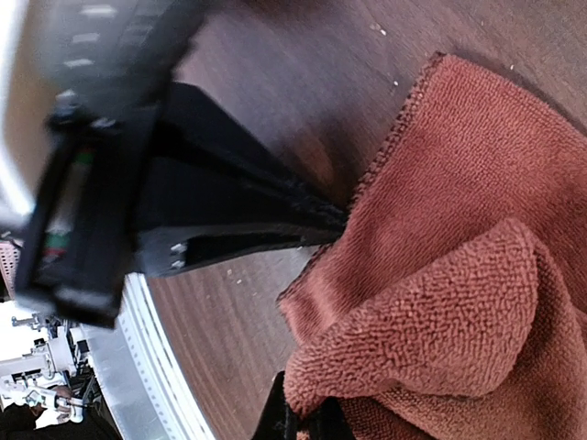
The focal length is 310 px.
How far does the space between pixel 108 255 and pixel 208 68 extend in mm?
169

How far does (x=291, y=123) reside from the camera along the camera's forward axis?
146 mm

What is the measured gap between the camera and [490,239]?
0.233 ft

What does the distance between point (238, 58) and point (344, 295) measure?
0.479 feet

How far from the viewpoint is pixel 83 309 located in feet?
0.198

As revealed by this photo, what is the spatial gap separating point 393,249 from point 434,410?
59 millimetres

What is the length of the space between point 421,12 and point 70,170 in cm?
13.4

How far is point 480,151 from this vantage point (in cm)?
8.8

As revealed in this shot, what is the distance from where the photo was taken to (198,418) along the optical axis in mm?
238

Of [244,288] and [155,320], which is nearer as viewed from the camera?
[244,288]

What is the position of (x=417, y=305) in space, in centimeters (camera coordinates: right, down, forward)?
(2.9, 2.1, 7.0)

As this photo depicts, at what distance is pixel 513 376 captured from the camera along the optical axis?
75 mm

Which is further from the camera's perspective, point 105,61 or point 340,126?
point 340,126

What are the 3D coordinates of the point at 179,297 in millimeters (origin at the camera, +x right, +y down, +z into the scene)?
(-94, 63, 230)

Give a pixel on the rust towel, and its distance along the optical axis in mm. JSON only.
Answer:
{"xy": [440, 321], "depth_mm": 67}

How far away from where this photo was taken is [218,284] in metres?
0.191

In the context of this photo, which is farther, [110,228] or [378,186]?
[378,186]

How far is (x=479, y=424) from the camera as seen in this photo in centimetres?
7.8
